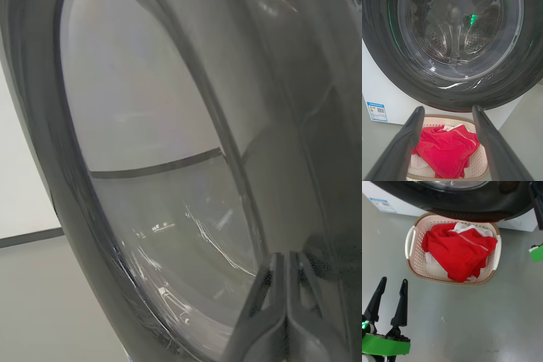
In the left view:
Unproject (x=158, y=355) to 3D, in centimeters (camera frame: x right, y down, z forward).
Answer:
(-2.4, 17.4, 36.0)

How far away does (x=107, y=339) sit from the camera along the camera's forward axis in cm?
83.8

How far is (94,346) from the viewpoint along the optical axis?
32.69 inches

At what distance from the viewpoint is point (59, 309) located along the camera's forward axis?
99.7 centimetres

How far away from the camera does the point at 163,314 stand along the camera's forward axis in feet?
1.192

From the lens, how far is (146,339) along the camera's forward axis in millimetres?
371

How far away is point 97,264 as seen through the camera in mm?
411

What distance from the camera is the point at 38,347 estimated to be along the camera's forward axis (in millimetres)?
875

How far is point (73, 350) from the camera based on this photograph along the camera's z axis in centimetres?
83.5

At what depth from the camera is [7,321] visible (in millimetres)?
998

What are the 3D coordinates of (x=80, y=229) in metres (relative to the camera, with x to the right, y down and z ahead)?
(-0.105, 0.053, 0.412)
